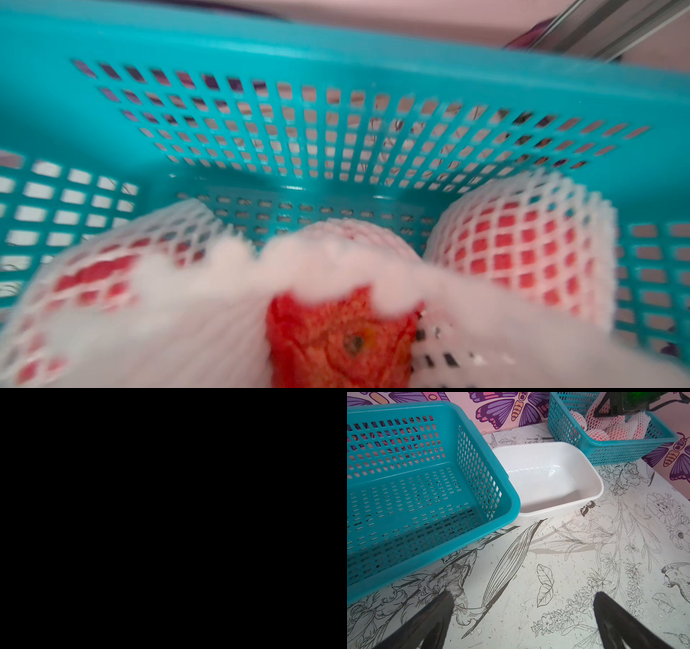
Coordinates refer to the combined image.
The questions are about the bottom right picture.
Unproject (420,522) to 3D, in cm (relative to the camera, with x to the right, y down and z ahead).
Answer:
(-17.5, 0.4, 26.7)

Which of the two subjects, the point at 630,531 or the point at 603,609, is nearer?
the point at 603,609

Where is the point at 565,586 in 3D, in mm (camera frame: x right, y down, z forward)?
(87, 113, 263)

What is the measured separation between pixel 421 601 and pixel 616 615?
0.818 feet

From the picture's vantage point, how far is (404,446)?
0.905 ft

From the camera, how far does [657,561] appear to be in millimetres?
322

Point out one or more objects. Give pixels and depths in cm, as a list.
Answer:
- white tub (547, 485): 36.1 cm

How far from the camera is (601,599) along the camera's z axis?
86 mm

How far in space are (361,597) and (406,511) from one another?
0.178m

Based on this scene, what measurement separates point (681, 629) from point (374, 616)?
0.510 metres

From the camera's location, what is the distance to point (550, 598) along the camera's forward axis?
24.9cm

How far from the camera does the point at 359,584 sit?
130 millimetres

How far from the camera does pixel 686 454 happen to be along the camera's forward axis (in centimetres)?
45.5

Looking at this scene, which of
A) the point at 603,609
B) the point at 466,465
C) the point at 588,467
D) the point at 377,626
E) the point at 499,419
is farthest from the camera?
the point at 499,419

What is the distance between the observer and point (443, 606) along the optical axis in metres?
0.088

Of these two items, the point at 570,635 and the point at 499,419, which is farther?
the point at 499,419

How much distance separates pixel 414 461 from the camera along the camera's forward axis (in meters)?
0.301

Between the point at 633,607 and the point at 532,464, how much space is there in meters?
0.353
